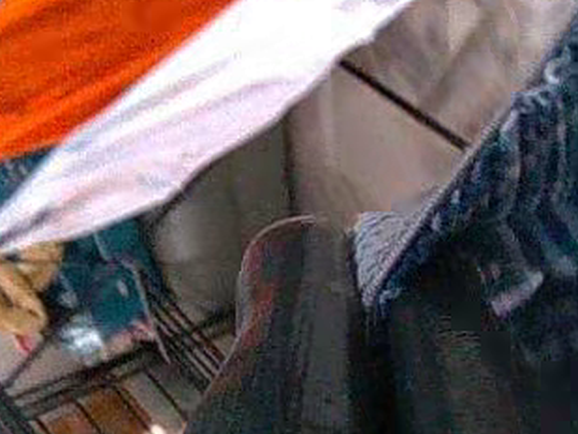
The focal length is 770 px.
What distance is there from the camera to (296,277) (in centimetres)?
7.5

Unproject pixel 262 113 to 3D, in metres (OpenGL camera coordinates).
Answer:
(-0.025, 0.101, -0.745)

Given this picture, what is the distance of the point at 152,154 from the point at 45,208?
0.366 ft

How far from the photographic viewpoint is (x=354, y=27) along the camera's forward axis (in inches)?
28.75

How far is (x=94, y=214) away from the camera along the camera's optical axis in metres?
0.741

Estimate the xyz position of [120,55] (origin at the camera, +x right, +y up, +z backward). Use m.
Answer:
(-0.176, 0.169, -0.797)

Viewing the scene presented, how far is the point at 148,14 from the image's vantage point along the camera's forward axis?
2.540 ft

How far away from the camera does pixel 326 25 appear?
71.3 centimetres

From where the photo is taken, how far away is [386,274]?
7.7 centimetres

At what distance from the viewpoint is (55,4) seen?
694 millimetres

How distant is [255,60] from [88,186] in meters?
0.197

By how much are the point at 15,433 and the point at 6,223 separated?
20.6 cm

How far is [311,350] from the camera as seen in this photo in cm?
6.6

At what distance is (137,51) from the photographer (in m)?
0.802

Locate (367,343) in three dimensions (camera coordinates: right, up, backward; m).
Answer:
(0.007, -0.012, -0.071)
